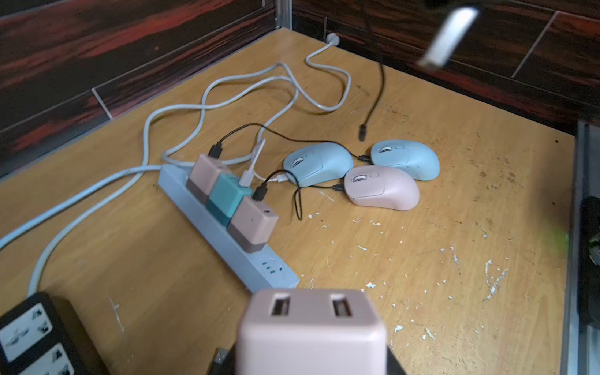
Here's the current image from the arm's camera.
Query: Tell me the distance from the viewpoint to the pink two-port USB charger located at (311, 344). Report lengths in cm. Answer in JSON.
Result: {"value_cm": 5.9}
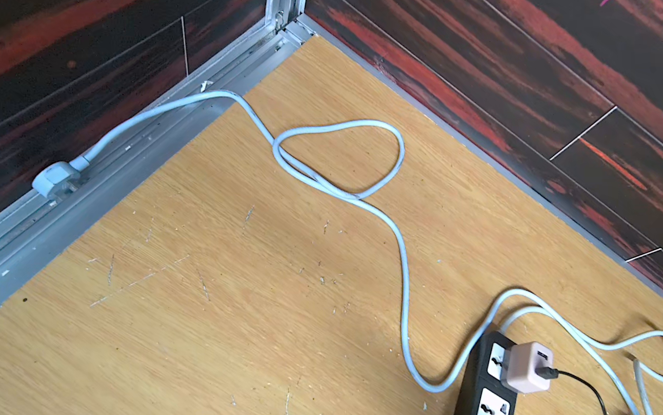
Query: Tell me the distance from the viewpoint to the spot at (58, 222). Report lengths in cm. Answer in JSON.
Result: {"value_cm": 34.3}
